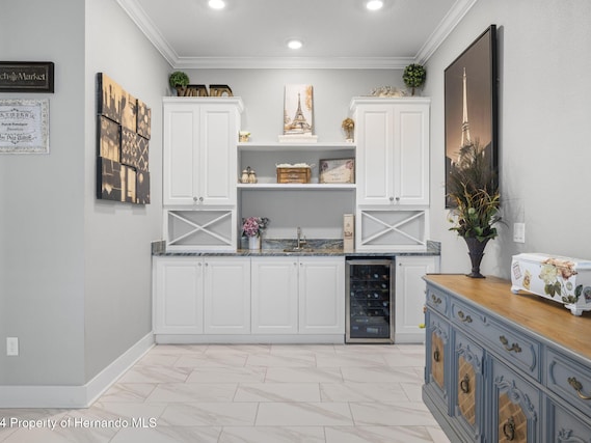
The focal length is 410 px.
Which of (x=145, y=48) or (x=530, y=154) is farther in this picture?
(x=145, y=48)

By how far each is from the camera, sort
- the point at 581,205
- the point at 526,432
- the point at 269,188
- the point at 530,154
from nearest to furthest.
the point at 526,432
the point at 581,205
the point at 530,154
the point at 269,188

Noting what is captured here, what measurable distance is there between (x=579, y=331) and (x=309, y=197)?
330 centimetres

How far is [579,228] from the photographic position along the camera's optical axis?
1871 mm

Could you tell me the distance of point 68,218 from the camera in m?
2.62

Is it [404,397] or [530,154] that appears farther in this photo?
[404,397]

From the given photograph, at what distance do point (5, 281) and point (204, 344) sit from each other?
1.84 m

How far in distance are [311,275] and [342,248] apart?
0.63 metres

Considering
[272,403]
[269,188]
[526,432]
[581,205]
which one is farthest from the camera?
[269,188]

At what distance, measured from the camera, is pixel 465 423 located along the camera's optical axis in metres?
1.98

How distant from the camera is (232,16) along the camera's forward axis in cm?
344

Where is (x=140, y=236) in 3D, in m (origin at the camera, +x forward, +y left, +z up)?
(3.58, 1.36, -0.13)

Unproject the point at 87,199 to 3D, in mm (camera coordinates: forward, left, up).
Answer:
(2657, 1353, 142)

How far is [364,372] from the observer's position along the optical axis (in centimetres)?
322

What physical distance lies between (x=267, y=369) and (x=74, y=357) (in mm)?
1412

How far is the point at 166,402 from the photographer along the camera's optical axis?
108 inches

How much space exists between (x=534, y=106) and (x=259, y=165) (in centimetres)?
284

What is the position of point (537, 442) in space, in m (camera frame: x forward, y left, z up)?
(1.37, -0.82, -0.75)

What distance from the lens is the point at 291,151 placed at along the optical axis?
4.49 metres

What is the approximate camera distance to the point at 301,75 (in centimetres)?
445

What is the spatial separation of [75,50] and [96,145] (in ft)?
2.00

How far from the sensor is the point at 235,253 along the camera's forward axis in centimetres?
396

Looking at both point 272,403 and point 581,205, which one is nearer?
point 581,205
